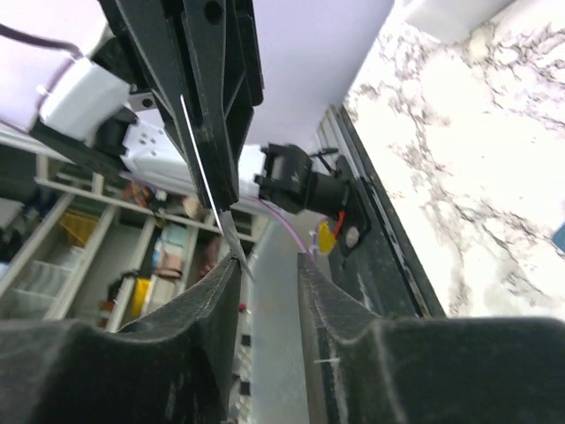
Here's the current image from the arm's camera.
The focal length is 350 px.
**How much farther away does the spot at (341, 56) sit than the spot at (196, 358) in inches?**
About 24.5 in.

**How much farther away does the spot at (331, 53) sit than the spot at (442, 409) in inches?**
About 26.1 in.

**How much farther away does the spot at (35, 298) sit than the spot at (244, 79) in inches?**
About 71.3 in.

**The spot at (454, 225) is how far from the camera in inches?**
About 12.9 in.

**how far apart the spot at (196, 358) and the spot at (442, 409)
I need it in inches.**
About 2.3 in.

